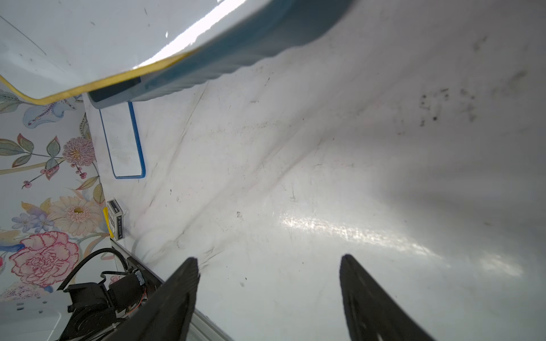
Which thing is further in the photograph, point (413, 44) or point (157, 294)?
point (413, 44)

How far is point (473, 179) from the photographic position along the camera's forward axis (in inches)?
3.83

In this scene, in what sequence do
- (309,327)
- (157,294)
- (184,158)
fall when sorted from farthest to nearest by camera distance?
(184,158) > (309,327) > (157,294)

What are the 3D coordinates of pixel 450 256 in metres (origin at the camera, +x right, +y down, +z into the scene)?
(0.104, 0.049, 0.108)

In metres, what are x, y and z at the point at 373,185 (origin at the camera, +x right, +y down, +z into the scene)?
(0.070, 0.013, 0.126)

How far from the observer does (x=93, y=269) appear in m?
0.637

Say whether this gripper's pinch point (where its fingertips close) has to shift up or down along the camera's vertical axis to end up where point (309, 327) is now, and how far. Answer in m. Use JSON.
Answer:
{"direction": "down", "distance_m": 0.092}

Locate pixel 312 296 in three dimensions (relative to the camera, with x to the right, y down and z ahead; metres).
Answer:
(0.041, 0.111, 0.171)

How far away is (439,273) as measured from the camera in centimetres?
11.2

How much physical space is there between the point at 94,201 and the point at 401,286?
867 mm

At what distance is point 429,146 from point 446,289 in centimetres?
7.9

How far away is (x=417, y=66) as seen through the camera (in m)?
0.103

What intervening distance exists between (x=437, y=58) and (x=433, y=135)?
3.7 centimetres

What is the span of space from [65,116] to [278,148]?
787 millimetres

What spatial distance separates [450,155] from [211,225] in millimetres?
241

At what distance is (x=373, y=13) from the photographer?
11.1 cm

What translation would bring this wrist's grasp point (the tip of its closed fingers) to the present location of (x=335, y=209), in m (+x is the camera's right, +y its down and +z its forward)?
(0.051, -0.019, 0.049)

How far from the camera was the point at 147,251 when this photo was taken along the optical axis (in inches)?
17.21

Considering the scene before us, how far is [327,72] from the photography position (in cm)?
13.1

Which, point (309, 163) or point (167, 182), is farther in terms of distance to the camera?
point (167, 182)

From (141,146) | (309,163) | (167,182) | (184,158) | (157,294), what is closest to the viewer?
(157,294)

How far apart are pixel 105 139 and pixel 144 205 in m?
0.239

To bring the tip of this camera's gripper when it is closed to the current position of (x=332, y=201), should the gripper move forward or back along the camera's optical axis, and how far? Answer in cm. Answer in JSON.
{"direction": "forward", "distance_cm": 5.0}

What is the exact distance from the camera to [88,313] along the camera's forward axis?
1.246ft

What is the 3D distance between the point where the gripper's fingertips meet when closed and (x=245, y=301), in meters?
0.177

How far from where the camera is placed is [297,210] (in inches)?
6.50
